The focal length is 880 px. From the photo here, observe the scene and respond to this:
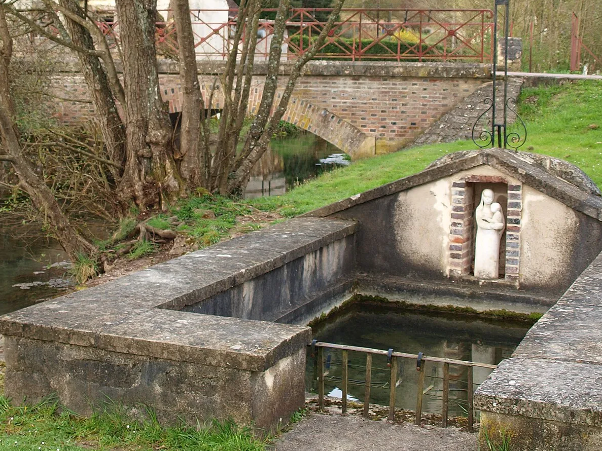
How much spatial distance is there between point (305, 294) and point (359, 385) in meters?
1.14

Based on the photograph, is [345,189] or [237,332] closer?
[237,332]

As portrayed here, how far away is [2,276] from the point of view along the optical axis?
1387 cm

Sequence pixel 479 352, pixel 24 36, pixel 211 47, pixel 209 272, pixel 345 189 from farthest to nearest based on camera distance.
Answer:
pixel 211 47 → pixel 24 36 → pixel 345 189 → pixel 479 352 → pixel 209 272

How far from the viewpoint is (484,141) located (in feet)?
52.6

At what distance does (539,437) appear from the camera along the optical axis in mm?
4147

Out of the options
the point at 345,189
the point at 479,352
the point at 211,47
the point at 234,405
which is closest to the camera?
the point at 234,405

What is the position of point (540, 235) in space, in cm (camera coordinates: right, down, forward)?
(219, 8, 829)

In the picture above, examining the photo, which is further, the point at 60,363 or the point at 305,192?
the point at 305,192

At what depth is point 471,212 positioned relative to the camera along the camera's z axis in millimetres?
8705

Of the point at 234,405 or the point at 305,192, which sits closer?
the point at 234,405

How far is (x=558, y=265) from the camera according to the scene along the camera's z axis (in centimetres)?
826

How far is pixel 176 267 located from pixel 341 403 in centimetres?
199

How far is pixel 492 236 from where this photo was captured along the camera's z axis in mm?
8508

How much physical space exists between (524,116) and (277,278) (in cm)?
1215

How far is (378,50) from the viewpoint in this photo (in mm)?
28811

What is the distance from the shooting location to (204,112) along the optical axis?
13174 millimetres

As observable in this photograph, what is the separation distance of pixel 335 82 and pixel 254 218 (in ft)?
29.2

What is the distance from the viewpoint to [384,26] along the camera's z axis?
18.7 metres

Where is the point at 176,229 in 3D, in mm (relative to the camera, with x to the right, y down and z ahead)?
(-1449, 44, 10196)

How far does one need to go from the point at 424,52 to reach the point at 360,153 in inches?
350

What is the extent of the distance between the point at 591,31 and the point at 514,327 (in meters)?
19.7

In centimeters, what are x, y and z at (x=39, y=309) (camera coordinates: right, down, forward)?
(-167, 54, 556)
